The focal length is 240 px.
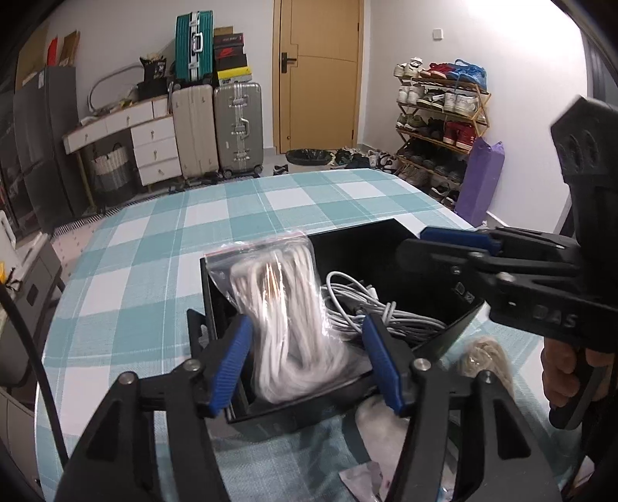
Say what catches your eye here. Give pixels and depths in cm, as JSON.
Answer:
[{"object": "black open box", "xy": [359, 250], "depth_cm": 21.6}]

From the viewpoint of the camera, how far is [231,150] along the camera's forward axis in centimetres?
156.6

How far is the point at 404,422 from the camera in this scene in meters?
0.108

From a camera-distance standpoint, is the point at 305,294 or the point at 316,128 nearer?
the point at 305,294

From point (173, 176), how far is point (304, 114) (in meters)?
1.348

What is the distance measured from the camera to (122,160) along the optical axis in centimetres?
128.8

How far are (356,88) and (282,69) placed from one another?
0.805 meters

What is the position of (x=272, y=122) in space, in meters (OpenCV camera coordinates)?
(-0.328, -1.271, 1.968)

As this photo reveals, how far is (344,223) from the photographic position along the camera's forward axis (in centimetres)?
34.9

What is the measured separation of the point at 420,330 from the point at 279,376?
0.370 feet

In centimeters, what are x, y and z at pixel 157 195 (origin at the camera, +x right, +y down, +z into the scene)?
(-112.8, -45.9, 147.6)

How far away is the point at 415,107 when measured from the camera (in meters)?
1.375

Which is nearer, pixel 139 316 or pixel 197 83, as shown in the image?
pixel 139 316

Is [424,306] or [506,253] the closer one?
[506,253]

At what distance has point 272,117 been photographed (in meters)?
1.936

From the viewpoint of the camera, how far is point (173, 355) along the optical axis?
170 mm

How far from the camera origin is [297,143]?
7.194 ft

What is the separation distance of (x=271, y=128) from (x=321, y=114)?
524 mm
